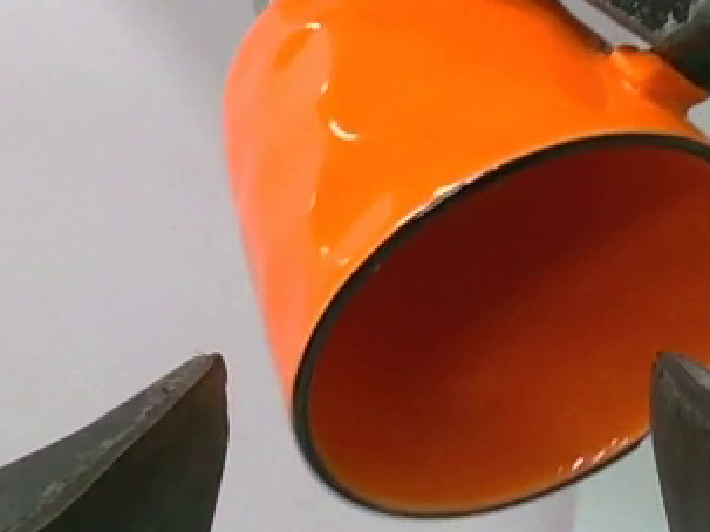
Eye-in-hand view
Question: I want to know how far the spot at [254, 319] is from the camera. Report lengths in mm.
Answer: Roughly 581 millimetres

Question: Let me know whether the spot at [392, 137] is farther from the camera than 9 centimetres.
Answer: Yes

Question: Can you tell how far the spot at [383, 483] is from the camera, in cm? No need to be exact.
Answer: Roughly 17 centimetres

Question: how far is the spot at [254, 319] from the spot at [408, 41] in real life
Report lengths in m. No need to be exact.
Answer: Roughly 0.44 metres

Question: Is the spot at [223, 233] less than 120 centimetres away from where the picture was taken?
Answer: Yes

